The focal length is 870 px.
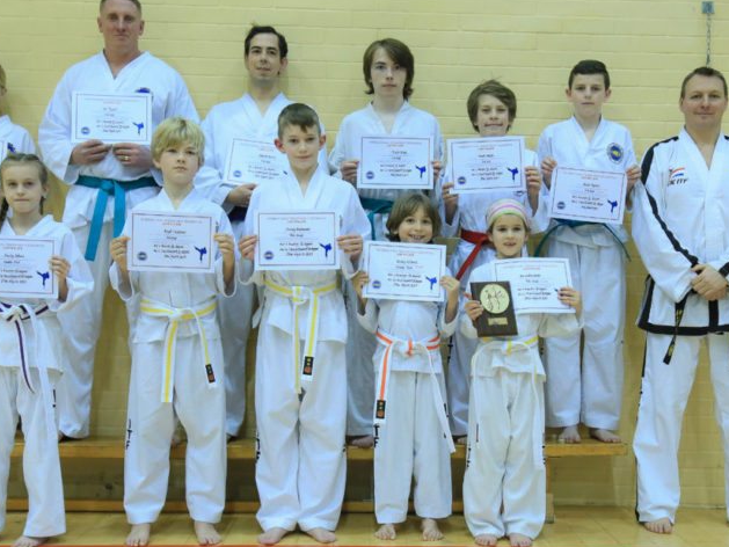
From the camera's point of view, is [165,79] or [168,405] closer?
[168,405]

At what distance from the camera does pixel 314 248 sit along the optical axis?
4.06 m

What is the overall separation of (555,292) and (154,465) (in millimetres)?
2099

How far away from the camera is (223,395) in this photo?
166 inches

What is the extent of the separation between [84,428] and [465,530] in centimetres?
215

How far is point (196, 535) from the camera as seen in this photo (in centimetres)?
424

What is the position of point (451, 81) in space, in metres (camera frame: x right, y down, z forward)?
(0.53, -1.16, 5.25)

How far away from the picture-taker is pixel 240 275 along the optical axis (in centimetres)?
426

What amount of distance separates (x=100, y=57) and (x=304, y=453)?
8.31 feet

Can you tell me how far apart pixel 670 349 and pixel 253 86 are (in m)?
2.74

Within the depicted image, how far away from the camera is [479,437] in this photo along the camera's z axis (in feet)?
13.6

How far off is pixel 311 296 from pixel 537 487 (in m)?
1.42

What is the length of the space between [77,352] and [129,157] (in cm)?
111

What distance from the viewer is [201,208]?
4.23 meters

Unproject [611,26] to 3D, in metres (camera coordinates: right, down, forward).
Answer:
(1.51, -1.51, 5.29)

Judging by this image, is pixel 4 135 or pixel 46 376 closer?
pixel 46 376

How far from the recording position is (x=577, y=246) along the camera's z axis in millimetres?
4841

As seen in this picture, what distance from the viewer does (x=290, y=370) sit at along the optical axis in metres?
4.18

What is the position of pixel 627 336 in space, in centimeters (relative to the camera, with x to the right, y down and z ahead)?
(160, 38, 526)

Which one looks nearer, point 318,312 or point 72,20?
point 318,312

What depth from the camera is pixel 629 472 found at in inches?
206
